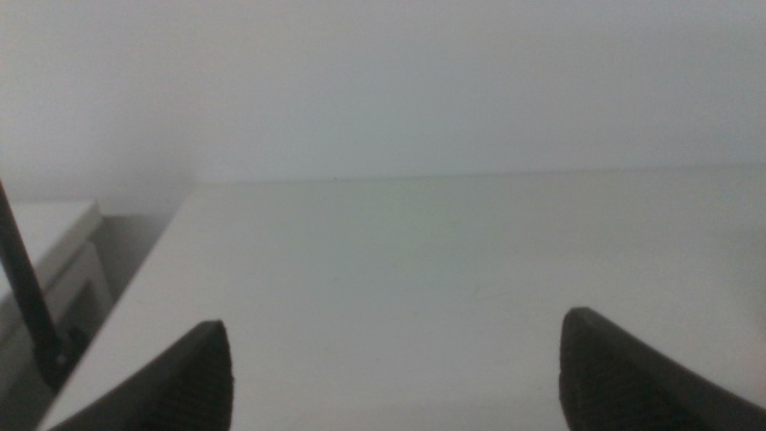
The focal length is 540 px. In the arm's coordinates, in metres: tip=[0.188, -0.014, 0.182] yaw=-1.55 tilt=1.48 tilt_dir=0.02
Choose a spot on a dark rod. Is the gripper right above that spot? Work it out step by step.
Dark rod: pixel (28, 301)
Spot straight below the gripper: below the image
Error right in the image ~ -0.283 m
Error up in the image ~ 0.263 m
Image right, in the arm's axes = (cos(yaw), sin(yaw)) = (cos(-1.55), sin(-1.55)) = (0.021, -1.000)
Image up, in the arm's axes = (-sin(yaw), cos(yaw)) = (1.000, 0.021)
Move = error right * image right + error up * image up = -0.283 * (0.021, -1.000) + 0.263 * (1.000, 0.021) = (0.257, 0.289) m
New position = tip + move = (0.188, -0.014) + (0.257, 0.289) = (0.445, 0.275) m
Distance to move = sqrt(0.257**2 + 0.289**2) = 0.387 m
Lined up (within 0.02 m)? 0.387 >= 0.02, so no
